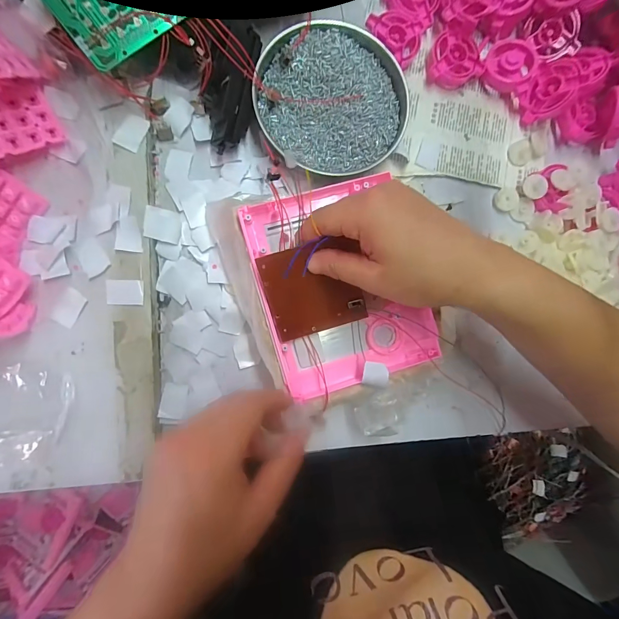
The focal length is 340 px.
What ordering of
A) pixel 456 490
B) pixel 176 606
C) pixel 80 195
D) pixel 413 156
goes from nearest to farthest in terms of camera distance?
pixel 176 606
pixel 80 195
pixel 413 156
pixel 456 490

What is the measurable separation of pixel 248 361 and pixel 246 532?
14.5 centimetres

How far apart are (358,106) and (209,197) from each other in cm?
15.7

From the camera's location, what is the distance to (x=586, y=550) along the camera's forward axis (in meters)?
0.67

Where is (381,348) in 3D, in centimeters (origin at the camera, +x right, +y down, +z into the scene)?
(6.2, 3.4, 29.6)

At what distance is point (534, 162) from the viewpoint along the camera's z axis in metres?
0.35

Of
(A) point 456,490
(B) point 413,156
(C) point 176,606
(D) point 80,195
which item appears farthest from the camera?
(A) point 456,490

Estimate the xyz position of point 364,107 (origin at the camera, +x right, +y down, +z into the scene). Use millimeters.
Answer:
(49, -181, 307)

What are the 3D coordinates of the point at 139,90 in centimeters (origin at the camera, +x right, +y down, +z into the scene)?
(-14.5, -18.7, 29.3)

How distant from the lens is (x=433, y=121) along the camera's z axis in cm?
33.9

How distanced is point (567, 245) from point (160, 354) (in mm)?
402

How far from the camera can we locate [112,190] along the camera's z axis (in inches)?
11.31

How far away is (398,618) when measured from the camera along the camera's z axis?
19.4 centimetres

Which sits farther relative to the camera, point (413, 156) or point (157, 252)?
point (413, 156)

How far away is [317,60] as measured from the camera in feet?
0.99

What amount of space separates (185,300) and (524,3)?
42.5 cm

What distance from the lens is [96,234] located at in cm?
28.6

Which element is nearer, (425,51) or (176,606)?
(176,606)

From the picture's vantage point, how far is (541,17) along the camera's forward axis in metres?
0.33

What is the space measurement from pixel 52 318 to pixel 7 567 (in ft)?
3.09

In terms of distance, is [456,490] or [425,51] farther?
[456,490]

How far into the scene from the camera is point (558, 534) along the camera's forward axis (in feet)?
2.33

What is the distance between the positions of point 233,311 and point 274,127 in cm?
16.6
